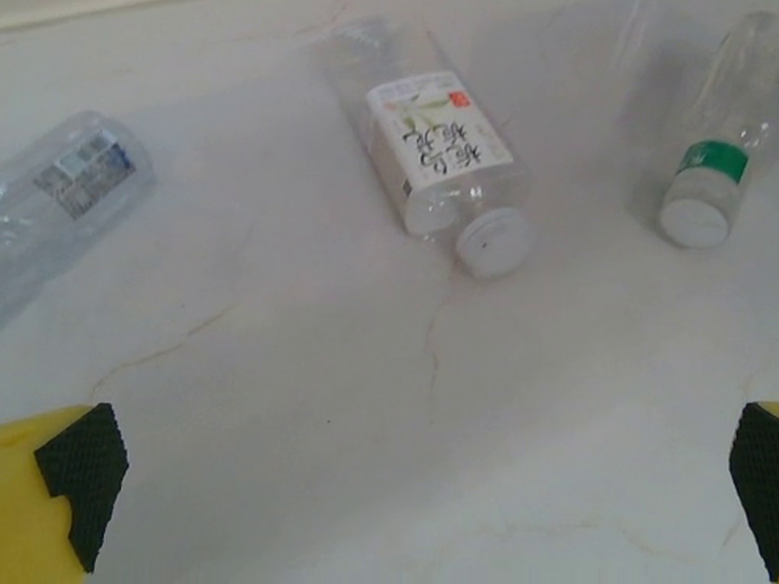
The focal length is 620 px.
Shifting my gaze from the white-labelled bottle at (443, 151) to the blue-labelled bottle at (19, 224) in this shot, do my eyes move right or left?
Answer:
left
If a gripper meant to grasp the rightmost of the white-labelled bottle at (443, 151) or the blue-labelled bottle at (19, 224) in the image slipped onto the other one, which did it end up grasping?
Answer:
the blue-labelled bottle
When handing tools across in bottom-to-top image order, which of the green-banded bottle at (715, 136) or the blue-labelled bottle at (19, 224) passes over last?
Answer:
the green-banded bottle
